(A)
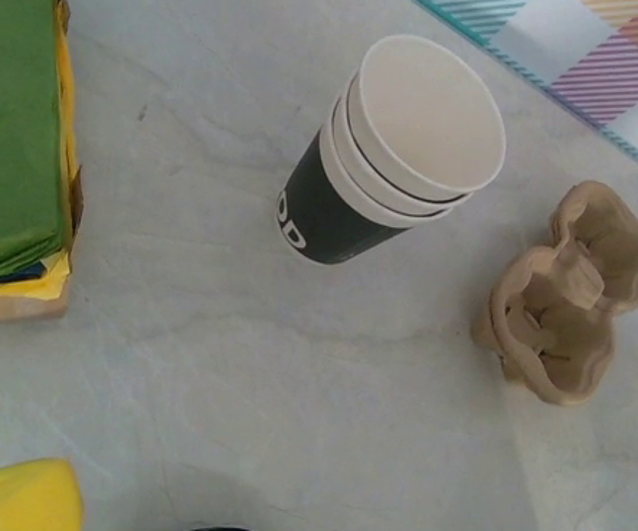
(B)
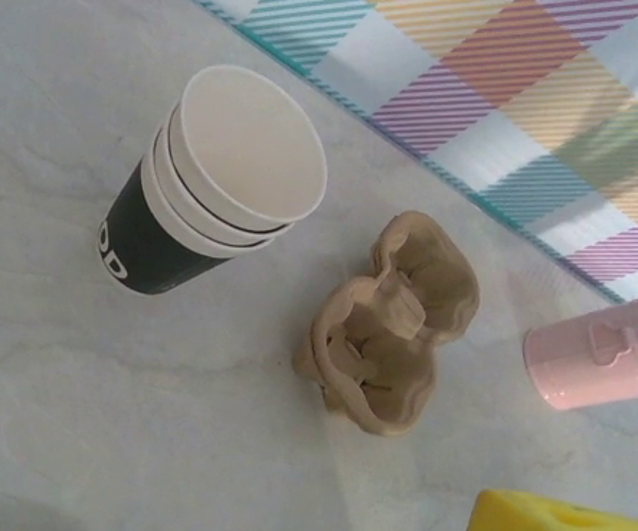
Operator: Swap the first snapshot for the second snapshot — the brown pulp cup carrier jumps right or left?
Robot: left
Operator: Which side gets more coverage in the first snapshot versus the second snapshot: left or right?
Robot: left
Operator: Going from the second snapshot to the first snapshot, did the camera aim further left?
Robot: yes
